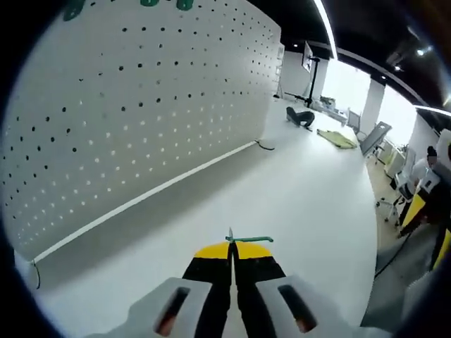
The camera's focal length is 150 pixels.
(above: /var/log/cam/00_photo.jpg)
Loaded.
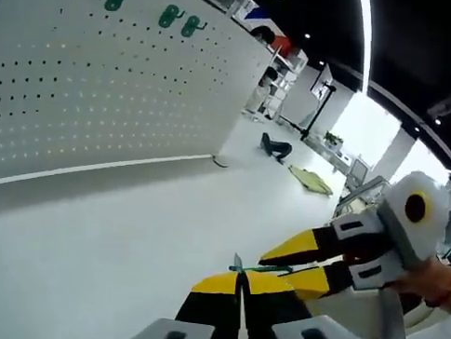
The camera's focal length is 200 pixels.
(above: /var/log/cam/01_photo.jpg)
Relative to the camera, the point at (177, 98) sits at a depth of 15 in.
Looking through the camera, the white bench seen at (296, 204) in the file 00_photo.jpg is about 10 in away.
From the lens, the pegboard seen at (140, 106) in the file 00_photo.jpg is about 6 in away.
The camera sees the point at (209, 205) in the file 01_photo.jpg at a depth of 17 in.
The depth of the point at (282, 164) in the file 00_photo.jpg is 14 in.
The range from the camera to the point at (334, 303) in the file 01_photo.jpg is 10 in.
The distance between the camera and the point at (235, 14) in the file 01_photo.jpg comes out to 85 in.
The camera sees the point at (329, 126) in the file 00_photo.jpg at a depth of 35 in.
